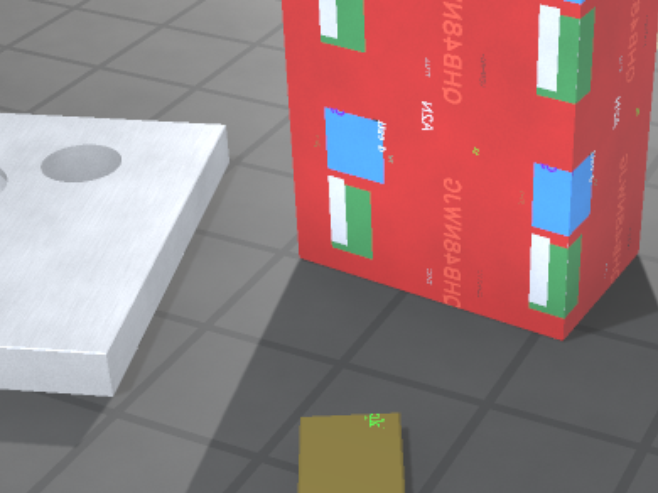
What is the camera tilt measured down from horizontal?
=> 32°
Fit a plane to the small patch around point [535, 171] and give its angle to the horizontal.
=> 90°
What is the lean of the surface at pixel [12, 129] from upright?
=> 90°
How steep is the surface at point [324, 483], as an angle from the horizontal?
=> 0°
